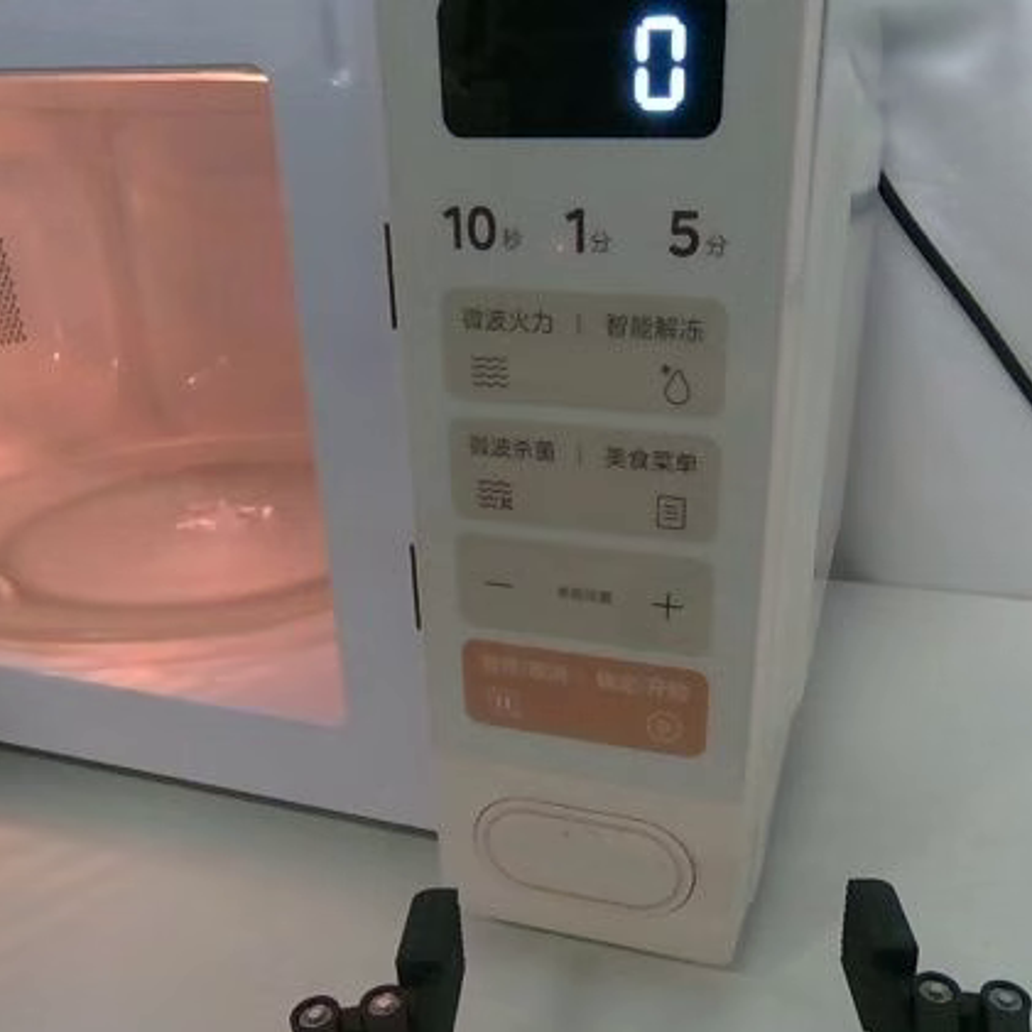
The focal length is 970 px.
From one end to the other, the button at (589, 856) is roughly 0.06 m.
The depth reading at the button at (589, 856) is 0.25 m.
